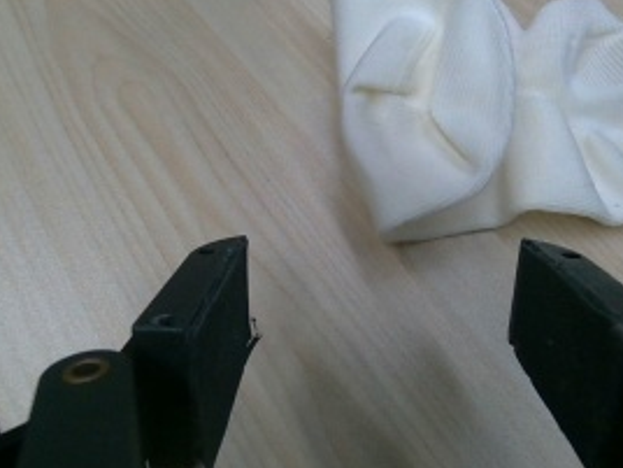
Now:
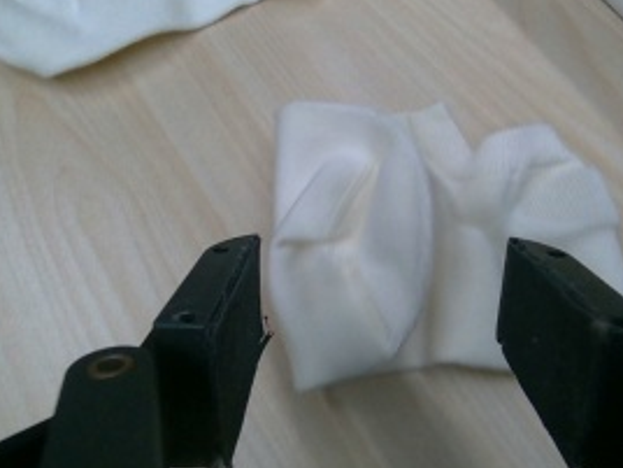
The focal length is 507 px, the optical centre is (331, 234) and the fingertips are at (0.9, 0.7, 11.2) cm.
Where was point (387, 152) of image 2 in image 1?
[453, 10]
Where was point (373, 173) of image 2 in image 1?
[437, 34]
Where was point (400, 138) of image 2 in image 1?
out of view
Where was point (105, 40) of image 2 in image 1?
out of view
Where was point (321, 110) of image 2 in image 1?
out of view
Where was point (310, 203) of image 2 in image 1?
[382, 51]
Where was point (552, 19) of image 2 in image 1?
out of view
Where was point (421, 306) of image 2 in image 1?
[502, 155]
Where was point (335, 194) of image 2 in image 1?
[405, 47]
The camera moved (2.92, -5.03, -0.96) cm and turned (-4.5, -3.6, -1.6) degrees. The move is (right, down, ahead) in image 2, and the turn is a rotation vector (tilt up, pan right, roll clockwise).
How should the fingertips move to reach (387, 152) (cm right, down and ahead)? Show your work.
Same point in image 1: (453, 10)
Lens distortion: small
Corrected for the turn = (453, 10) rotated by (4.5, 3.6, 1.6) degrees = (500, -40)
Shift in y = -40 - 152 = -192 px
Pixels from centre = -40 - 234 = -274 px
Depth = (focal length * move down - pixels from centre * move ahead) / shift = (507 * (-5.03) - (-274) * (-0.96)) / (-192) = (-2550.21 - 263.04) / (-192) = -2813.25 / (-192) = 14.7 cm
Right of the camera = (x - centre x) * depth / focal length = (387 - 331) * 14.7 / 507 = 1.6 cm
Down from the camera = (y - centre y) * depth / focal length = (152 - 234) * 14.7 / 507 = -2.4 cm
Offset = (right, down, depth) - fingertips = (1.6, -2.4, 14.7) - (0.9, 0.7, 11.2) = (0.7, -3.1, 3.5) cm
Between the fingers? no
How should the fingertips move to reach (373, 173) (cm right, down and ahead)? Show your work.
Same point in image 1: (437, 34)
Lens distortion: small
Corrected for the turn = (437, 34) rotated by (4.5, 3.6, 1.6) degrees = (482, -14)
Shift in y = -14 - 173 = -187 px
Pixels from centre = -14 - 234 = -248 px
Depth = (focal length * move down - pixels from centre * move ahead) / shift = (507 * (-5.03) - (-248) * (-0.96)) / (-187) = (-2550.21 - 238.08) / (-187) = -2788.29 / (-187) = 14.9 cm
Right of the camera = (x - centre x) * depth / focal length = (373 - 331) * 14.9 / 507 = 1.2 cm
Down from the camera = (y - centre y) * depth / focal length = (173 - 234) * 14.9 / 507 = -1.8 cm
Offset = (right, down, depth) - fingertips = (1.2, -1.8, 14.9) - (0.9, 0.7, 11.2) = (0.3, -2.5, 3.7) cm
Between the fingers? no
